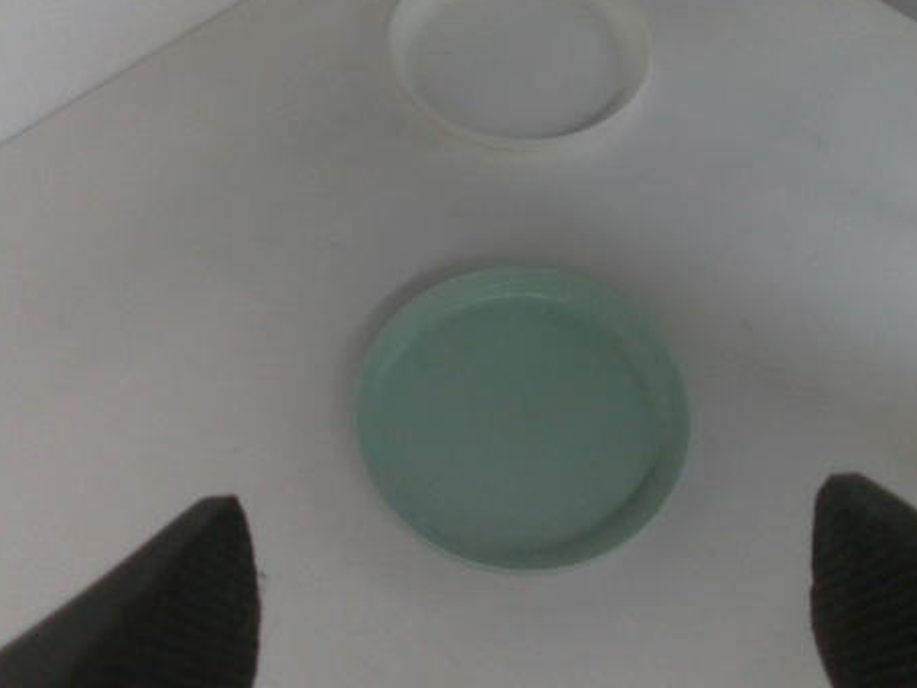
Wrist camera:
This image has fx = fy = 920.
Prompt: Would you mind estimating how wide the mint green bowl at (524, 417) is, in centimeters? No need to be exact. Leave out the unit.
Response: 19

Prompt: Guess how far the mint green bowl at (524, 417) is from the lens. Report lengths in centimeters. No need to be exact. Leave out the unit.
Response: 54

